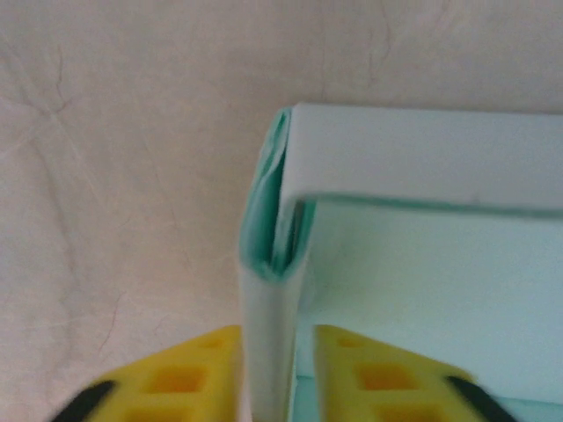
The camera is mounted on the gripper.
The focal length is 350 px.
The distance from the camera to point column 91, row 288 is 11.1 centimetres.
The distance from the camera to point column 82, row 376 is 14.9 centimetres.
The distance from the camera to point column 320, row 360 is 8.4 centimetres.
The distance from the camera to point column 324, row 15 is 5.8 centimetres.
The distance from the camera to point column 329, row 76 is 6.4 centimetres.
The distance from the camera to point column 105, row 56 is 6.6 centimetres.
